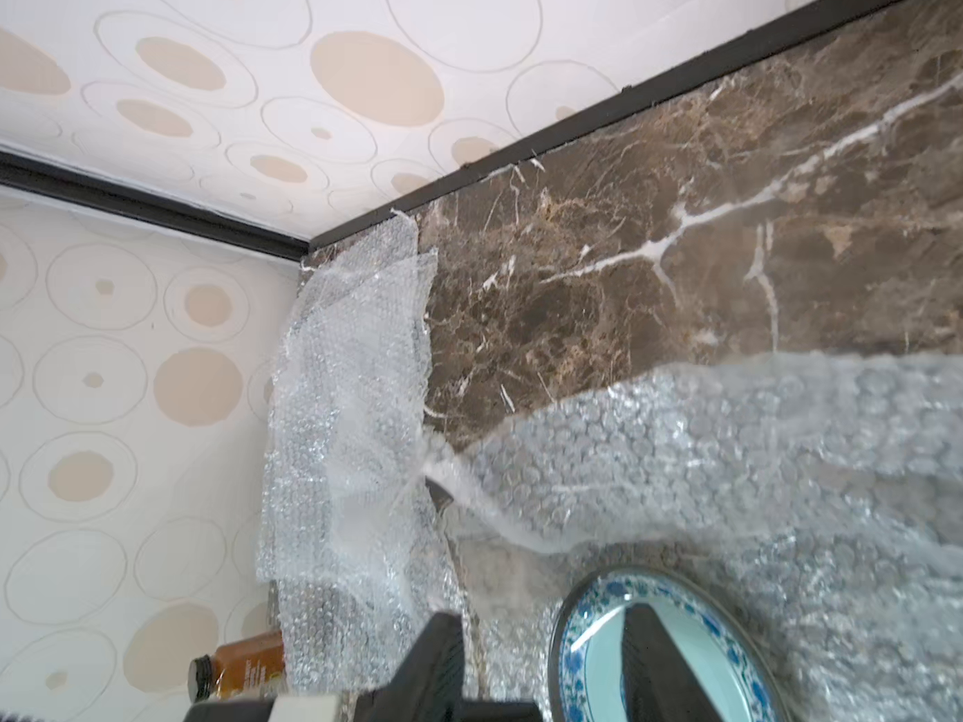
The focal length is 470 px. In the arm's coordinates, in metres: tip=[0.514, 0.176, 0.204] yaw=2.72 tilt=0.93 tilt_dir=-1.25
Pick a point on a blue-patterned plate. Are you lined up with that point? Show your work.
Blue-patterned plate: pixel (711, 642)
Spot straight below the gripper: (795, 526)
Offset right in the image ≈ -0.047 m
Offset up in the image ≈ -0.062 m
Image right, in the arm's axes = (cos(yaw), sin(yaw)) = (cos(2.72), sin(2.72)) = (-0.912, 0.409)
Image up, in the arm's axes = (-sin(yaw), cos(yaw)) = (-0.409, -0.912)
Move = offset right × image right + offset up × image up = -0.047 × (-0.912, 0.409) + (-0.062) × (-0.409, -0.912) = (0.068, 0.037) m
Target = tip + move = (0.514, 0.176) + (0.068, 0.037) = (0.582, 0.213) m
Length of the move = √(0.068² + 0.037²) = 0.077 m
Lined up (within 0.02 m)? 0.077 ≥ 0.02, so no
